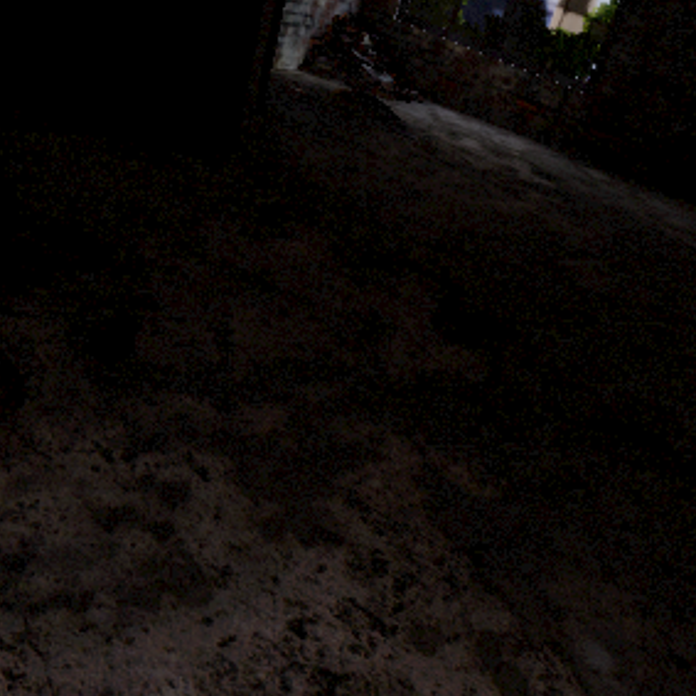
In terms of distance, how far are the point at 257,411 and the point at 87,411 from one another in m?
0.43

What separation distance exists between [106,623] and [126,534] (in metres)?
0.25

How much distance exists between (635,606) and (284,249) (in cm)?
219

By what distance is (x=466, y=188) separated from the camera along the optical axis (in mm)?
5978

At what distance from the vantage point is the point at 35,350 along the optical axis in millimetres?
2163

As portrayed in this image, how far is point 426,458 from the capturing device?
7.19 feet

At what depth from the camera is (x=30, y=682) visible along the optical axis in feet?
4.03

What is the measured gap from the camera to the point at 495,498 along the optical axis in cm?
210

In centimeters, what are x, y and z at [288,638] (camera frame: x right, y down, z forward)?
(-11, 55, 144)

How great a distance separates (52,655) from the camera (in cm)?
129

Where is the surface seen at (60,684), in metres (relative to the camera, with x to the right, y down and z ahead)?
(-0.45, 0.54, 1.24)

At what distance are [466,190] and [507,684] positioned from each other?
4.81 m

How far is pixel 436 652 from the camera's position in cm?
149

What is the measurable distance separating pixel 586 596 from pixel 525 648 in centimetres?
30

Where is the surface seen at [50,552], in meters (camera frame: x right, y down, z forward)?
(-0.55, 0.39, 1.50)

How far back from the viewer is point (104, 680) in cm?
126

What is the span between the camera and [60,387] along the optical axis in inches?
80.0
